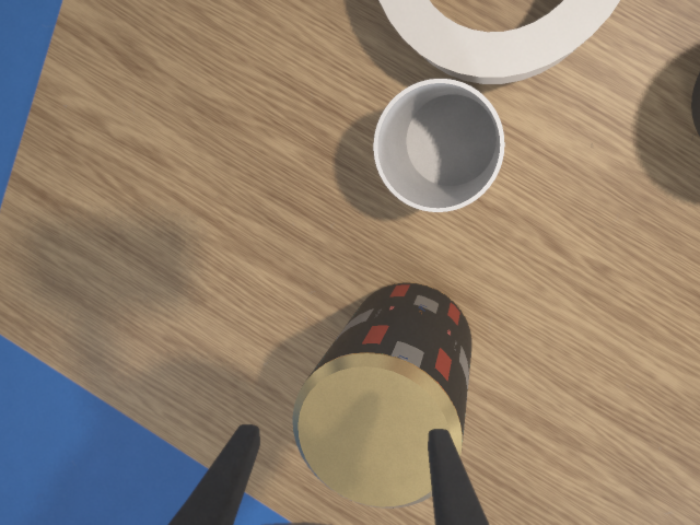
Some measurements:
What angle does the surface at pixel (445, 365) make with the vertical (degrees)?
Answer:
0
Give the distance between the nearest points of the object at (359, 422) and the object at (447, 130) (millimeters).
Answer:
56
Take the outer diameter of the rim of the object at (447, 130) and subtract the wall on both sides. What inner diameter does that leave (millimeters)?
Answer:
51
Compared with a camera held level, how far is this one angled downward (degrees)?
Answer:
69
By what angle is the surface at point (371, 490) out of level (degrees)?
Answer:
0
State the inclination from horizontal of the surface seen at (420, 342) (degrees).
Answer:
90
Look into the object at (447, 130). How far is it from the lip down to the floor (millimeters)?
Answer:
71
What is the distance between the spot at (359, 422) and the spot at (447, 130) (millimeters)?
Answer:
160
